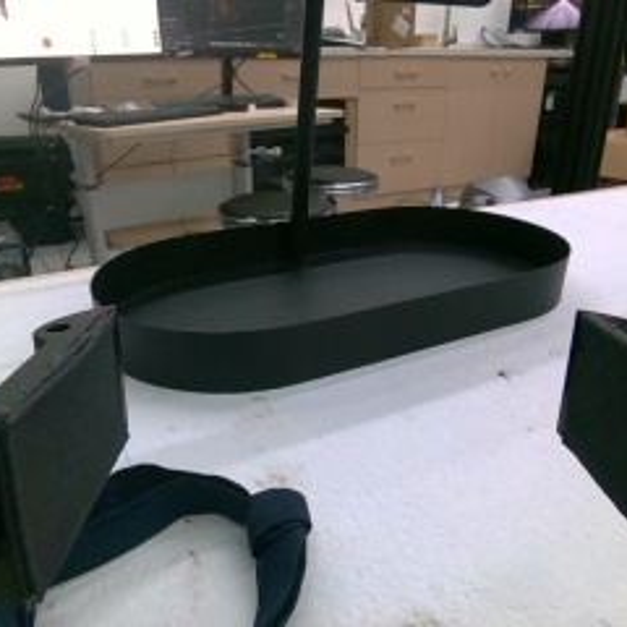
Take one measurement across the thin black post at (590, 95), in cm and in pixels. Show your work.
Real size ≈ 10.5 cm
Edge pixels: (570, 92), (614, 100)
Apparent size = √((614 - 570)² + (100 - 92)²) = 45 px
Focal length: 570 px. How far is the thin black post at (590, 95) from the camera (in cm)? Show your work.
Depth = focal length · real size / apparent size = 570 · 10.5 / 45 = 133.0 cm
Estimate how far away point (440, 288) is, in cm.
37.1
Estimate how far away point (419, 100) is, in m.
3.17
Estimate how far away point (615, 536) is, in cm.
17.9
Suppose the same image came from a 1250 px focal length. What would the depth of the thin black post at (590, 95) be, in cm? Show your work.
Depth = focal length · real size / apparent size = 1250 · 10.5 / 45 = 291.7 cm
